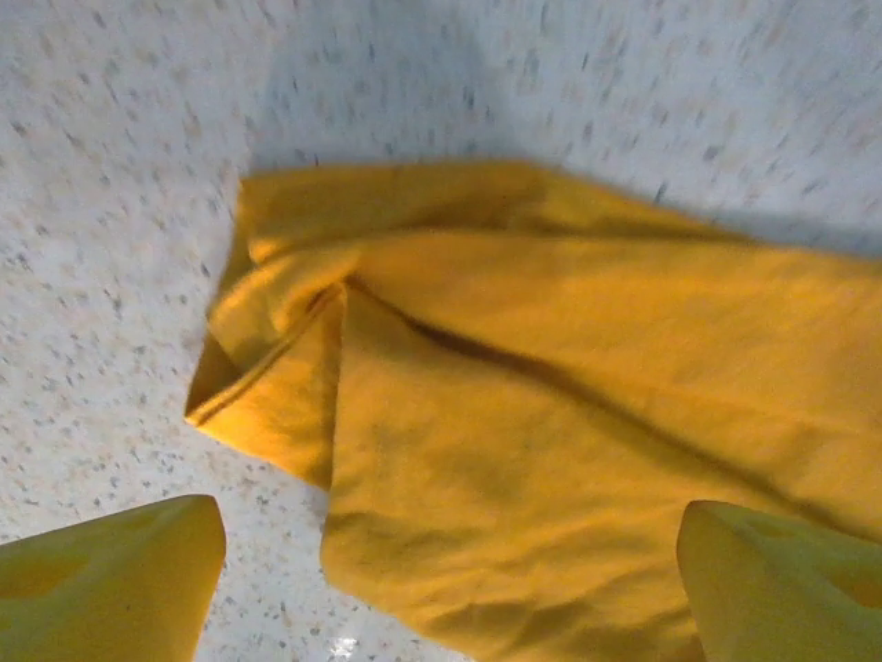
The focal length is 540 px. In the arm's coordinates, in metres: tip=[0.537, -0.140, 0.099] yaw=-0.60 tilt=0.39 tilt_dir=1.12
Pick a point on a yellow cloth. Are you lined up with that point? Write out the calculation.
Yellow cloth: pixel (516, 359)
Where the gripper would land: (464, 425)
Gap right in the image ≈ 0.015 m
Gap up in the image ≈ 0.020 m
Image right, in the arm's axes = (cos(yaw), sin(yaw)) = (cos(-0.60), sin(-0.60)) = (0.825, -0.565)
Image up, in the arm's axes = (-sin(yaw), cos(yaw)) = (0.565, 0.825)
Move = gap right × image right + gap up × image up = 0.015 × (0.825, -0.565) + 0.020 × (0.565, 0.825) = (0.024, 0.008) m
Goal = tip + move = (0.537, -0.140) + (0.024, 0.008) = (0.561, -0.132) m
Length of the move = √(0.024² + 0.008²) = 0.025 m
Lined up (within 0.02 m)? 0.025 ≥ 0.02, so no
